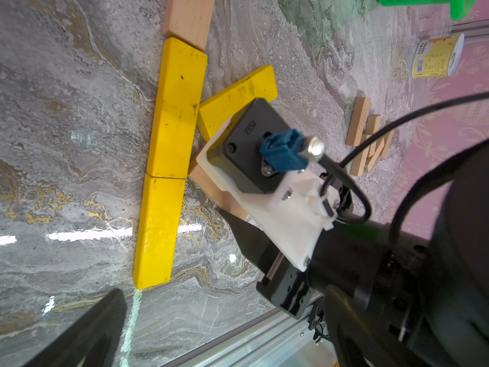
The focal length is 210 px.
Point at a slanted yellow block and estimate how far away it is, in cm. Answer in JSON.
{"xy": [163, 190], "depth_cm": 15.9}
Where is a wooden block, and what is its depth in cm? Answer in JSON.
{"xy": [187, 14], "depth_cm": 13.8}
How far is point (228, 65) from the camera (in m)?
0.184
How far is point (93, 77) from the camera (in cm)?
12.8
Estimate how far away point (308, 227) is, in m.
0.131
